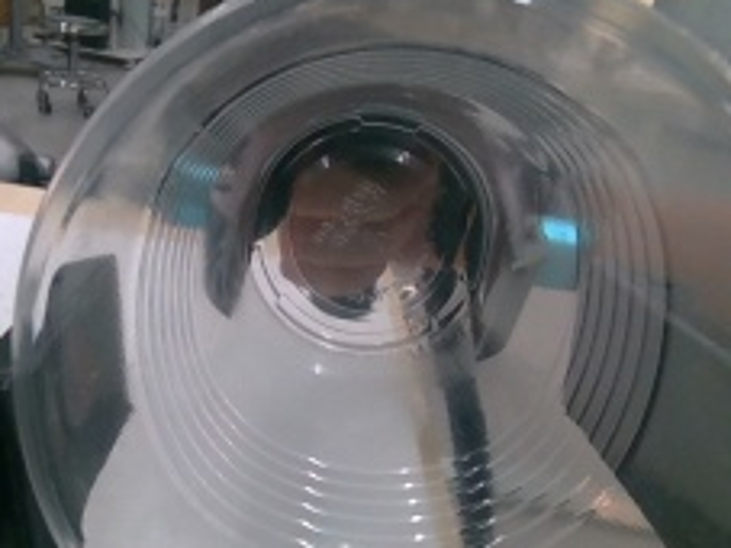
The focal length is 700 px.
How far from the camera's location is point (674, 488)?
9.5 centimetres

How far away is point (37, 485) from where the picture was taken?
81mm

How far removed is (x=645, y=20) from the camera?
0.086m

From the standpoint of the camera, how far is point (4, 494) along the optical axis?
0.259 feet

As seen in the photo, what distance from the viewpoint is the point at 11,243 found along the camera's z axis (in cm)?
45.8

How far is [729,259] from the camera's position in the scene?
0.093 meters

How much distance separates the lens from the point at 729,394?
3.58 inches

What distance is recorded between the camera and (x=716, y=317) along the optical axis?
0.094m
